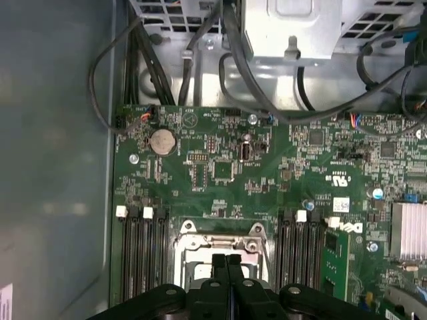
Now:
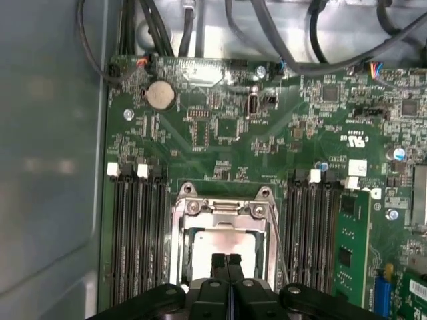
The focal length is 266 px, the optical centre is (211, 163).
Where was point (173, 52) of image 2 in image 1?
[173, 98]
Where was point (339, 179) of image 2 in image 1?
[324, 217]
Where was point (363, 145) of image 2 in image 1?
[346, 184]
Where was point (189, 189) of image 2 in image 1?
[190, 225]
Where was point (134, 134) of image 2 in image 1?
[139, 176]
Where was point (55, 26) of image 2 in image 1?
[71, 99]
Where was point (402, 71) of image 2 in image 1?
[381, 116]
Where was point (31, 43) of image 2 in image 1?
[53, 122]
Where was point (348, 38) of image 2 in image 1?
[332, 83]
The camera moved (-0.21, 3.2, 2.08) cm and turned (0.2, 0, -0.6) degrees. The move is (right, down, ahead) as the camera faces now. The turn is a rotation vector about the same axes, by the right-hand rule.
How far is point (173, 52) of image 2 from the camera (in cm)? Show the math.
Same point in image 1: (173, 98)
Lens distortion: small
With the camera's turn undone = (173, 98) rotated by (-0.2, 0, 0.6) degrees = (174, 99)
Parallax in y = 99 − 52 = 47 px
Pixels from centre = 99 − 163 = -64 px
Depth = (focal length × move down − pixels from centre × move ahead) ÷ parallax = (266 × 3.2 − (-64) × 2.08) ÷ 47 = (851.2 − (-133.12)) ÷ 47 = 984.32 ÷ 47 = 20.9 cm
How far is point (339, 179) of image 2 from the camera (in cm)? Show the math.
Same point in image 1: (324, 217)
Lens distortion: small
With the camera's turn undone = (324, 217) rotated by (-0.2, 0, 0.6) degrees = (324, 219)
Parallax in y = 219 − 179 = 40 px
Pixels from centre = 219 − 163 = 56 px
Depth = (focal length × move down − pixels from centre × move ahead) ÷ parallax = (266 × 3.2 − 56 × 2.08) ÷ 40 = (851.2 − 116.48) ÷ 40 = 734.72 ÷ 40 = 18.4 cm
